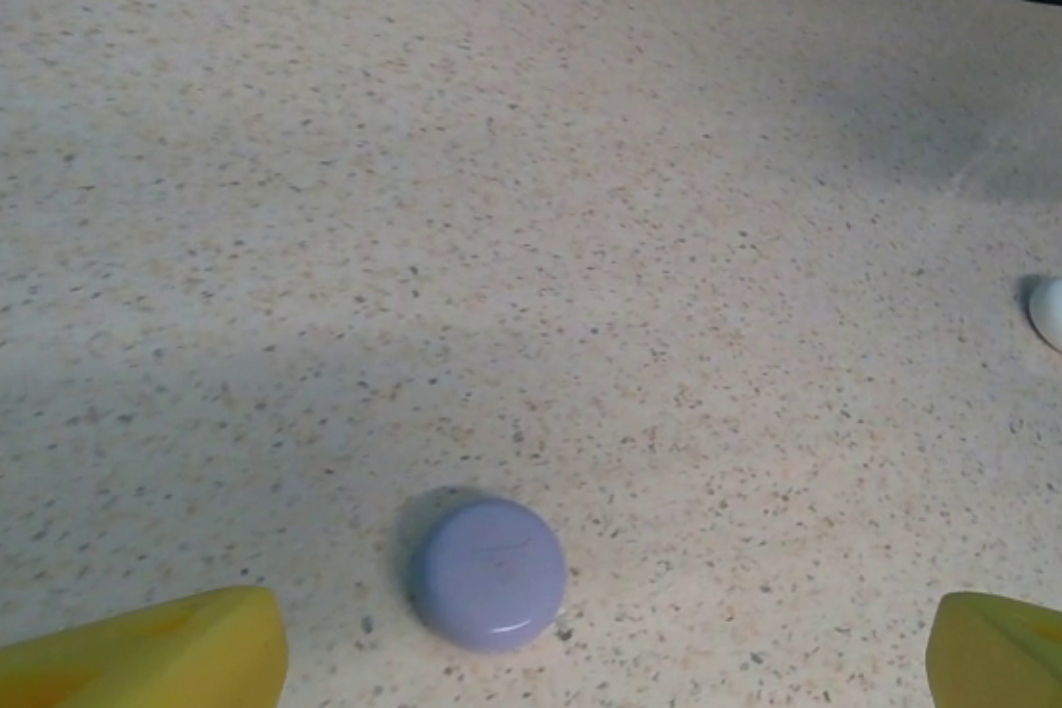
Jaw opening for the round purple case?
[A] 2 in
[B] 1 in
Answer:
A
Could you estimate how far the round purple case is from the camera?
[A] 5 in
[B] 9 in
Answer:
B
